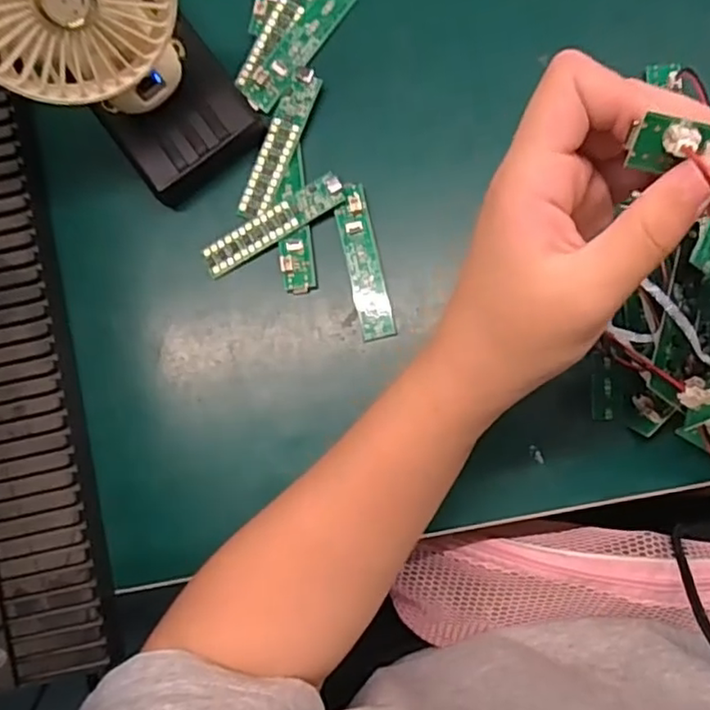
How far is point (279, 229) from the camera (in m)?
0.333
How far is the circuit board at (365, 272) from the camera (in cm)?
33.7
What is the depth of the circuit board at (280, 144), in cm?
34.2
